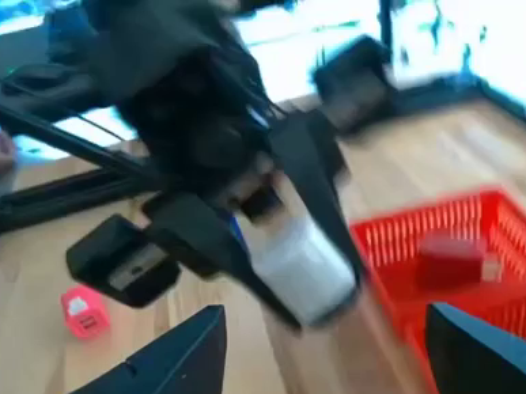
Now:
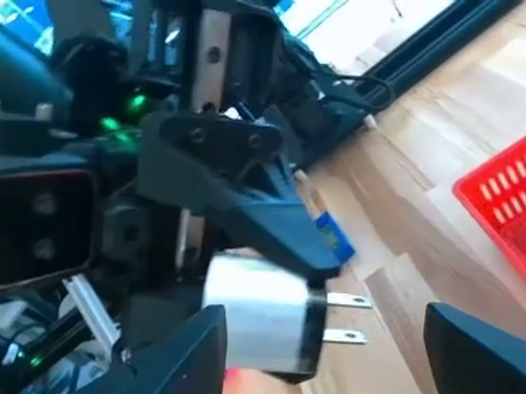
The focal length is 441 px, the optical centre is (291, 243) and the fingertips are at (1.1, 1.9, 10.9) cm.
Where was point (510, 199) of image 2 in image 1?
[384, 248]
